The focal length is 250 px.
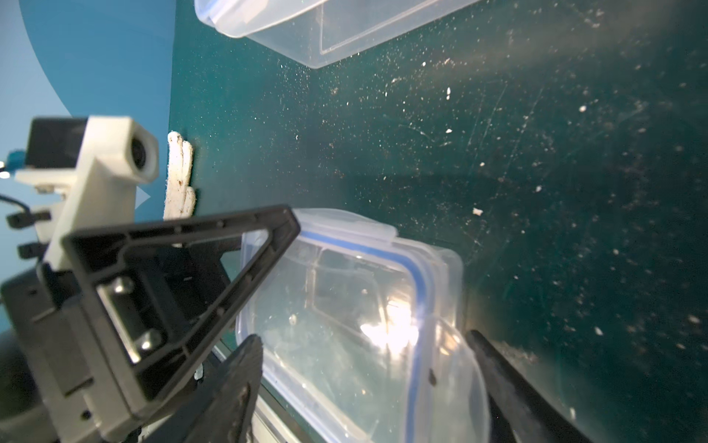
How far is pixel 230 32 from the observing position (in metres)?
0.14

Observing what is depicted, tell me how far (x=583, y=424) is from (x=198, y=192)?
0.45m

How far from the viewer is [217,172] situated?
0.34 meters

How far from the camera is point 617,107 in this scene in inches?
3.74

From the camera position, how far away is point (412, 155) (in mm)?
150

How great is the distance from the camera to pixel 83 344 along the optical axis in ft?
0.28

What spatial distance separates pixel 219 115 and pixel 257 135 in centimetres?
11.4

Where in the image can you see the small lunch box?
[344, 326]

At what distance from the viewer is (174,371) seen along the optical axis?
9.7 centimetres

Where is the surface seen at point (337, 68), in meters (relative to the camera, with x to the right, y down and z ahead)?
(-0.014, -0.103, 0.195)

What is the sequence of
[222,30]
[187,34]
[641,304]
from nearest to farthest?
[641,304], [222,30], [187,34]

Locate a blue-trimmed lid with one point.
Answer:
(415, 275)

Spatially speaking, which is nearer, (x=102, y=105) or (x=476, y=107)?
(x=476, y=107)

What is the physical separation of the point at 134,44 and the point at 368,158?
0.60 m

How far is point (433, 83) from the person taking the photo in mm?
144

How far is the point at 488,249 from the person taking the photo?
12.1cm

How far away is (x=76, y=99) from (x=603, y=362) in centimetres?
72.3

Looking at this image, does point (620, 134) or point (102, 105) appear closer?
point (620, 134)

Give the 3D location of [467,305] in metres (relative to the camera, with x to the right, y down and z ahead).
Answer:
(0.057, 0.045, 0.126)
